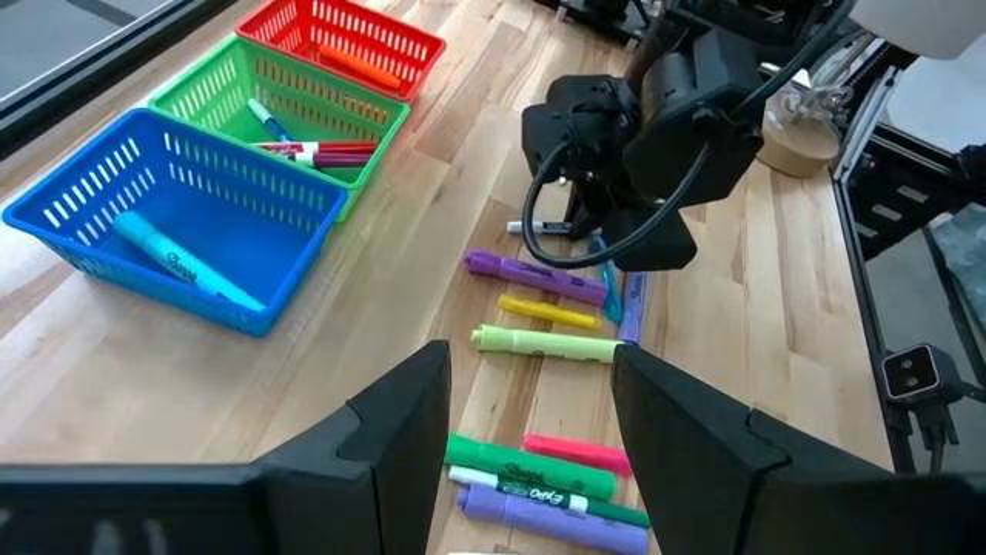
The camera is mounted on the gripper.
To make the thick purple plastic marker at x=576, y=287's bounding box enclose the light-blue marker at x=131, y=225 as well, do you extend it on the left or right side?
A) left
B) right
Answer:
A)
If the thick purple plastic marker at x=576, y=287 and the light-blue marker at x=131, y=225 were swept leftward together in the camera's view, which of the thick purple plastic marker at x=576, y=287 or the light-blue marker at x=131, y=225 would be at the back, liable to be bumped from behind?
A) the thick purple plastic marker
B) the light-blue marker
Answer:
A)
Which way does the blue basket at x=241, y=208 travel if it's shoved inward, toward the photo's middle, left or right?
A) left
B) right
Answer:
B)
Is more or less of the blue basket at x=241, y=208 found on the photo's left half than on its right half?
A) less
B) more
Answer:
B)
